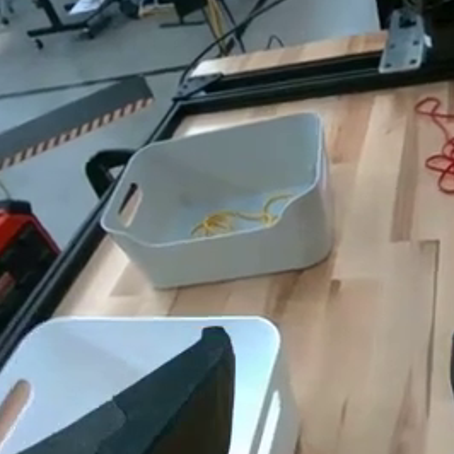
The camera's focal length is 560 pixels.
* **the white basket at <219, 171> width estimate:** 0.20 m
